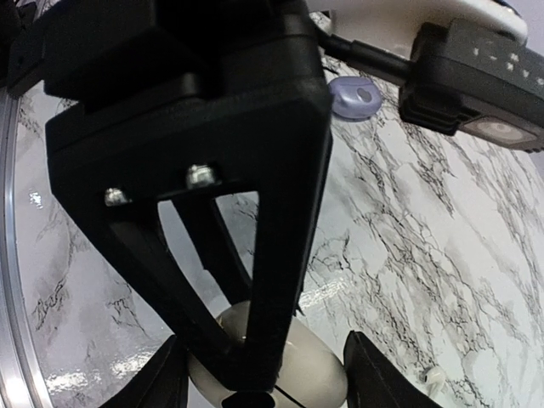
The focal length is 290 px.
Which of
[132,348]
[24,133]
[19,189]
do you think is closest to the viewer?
[132,348]

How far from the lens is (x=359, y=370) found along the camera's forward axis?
8.2 cm

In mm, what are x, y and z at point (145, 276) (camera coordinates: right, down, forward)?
(-28, 17, 63)

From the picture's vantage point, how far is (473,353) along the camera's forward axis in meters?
0.20

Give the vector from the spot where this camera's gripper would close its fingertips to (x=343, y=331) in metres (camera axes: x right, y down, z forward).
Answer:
(0.056, 0.041, 0.100)

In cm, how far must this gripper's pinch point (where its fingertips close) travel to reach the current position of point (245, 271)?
3.1

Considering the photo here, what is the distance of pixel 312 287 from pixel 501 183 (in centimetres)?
32.3

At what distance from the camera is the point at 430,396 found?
17.5 cm

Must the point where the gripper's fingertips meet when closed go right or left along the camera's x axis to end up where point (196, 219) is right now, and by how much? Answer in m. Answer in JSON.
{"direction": "left", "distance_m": 0.027}

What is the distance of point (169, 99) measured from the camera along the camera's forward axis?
0.154 feet

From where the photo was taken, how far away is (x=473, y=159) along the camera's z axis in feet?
1.03

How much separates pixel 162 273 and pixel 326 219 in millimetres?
178

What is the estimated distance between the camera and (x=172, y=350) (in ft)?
0.27

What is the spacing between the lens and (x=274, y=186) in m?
0.05

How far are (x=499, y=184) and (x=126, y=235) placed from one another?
431mm

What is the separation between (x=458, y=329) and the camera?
21.1 centimetres

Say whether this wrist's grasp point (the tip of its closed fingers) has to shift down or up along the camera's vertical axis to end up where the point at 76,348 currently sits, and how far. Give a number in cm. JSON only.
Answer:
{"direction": "down", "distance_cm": 4.4}

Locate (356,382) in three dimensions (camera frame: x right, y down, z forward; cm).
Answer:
(3.2, 6.2, 8.5)

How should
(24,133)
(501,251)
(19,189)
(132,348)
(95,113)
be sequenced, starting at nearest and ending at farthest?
(95,113)
(132,348)
(19,189)
(24,133)
(501,251)

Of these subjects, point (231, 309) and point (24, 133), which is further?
point (24, 133)

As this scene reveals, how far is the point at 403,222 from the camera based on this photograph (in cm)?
24.5

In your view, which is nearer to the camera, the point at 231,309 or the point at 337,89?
the point at 231,309

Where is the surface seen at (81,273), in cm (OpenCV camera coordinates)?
(-12.6, 4.9, 17.1)

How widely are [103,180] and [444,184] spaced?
0.32 meters

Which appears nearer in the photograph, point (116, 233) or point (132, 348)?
point (116, 233)

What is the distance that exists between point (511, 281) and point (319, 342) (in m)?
0.32

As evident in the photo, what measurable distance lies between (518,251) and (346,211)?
26.2 centimetres
